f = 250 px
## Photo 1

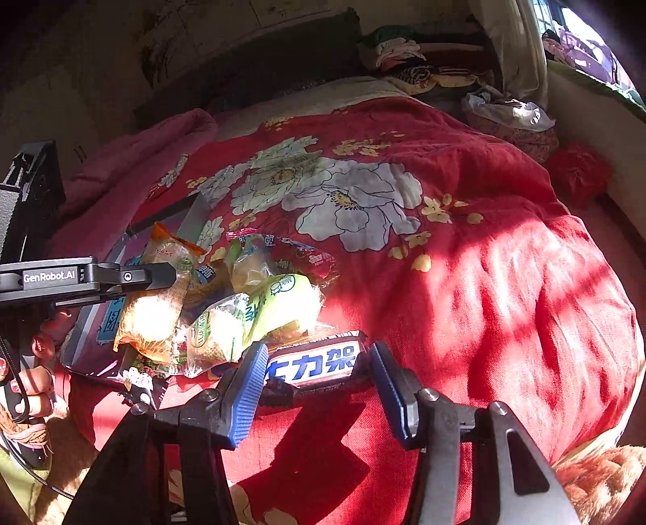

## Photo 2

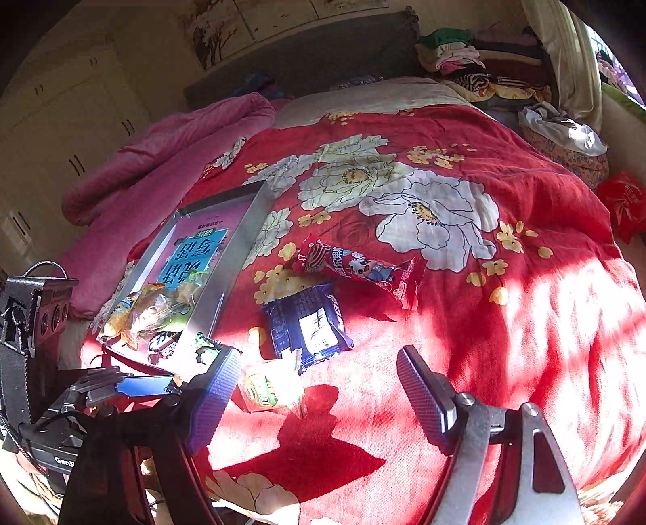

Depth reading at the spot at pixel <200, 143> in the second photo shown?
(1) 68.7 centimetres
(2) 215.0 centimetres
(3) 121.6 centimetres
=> (1) 68.7 centimetres
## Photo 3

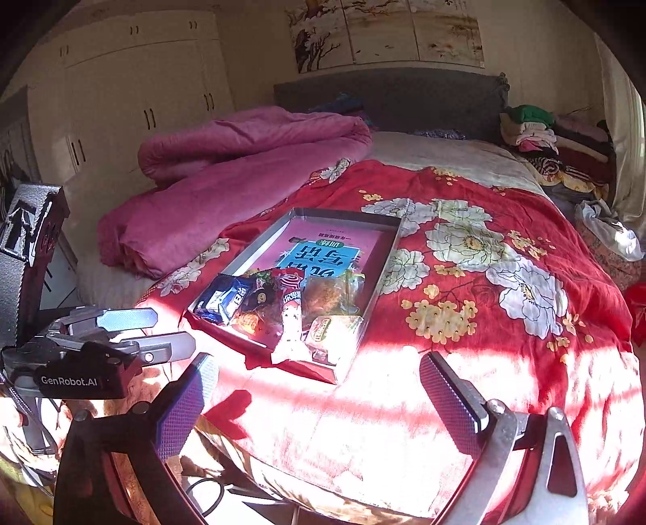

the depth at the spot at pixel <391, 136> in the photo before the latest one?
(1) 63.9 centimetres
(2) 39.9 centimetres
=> (2) 39.9 centimetres
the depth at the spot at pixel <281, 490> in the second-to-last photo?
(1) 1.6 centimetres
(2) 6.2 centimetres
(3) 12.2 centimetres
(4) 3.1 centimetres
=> (3) 12.2 centimetres
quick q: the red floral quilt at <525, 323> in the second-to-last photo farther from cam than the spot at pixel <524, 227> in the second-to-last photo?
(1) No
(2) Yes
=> (1) No
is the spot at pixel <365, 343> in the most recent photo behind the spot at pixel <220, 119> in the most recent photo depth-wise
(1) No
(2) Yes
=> (1) No
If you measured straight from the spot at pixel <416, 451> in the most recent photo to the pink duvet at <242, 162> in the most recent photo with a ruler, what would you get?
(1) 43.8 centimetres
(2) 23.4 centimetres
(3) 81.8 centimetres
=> (3) 81.8 centimetres
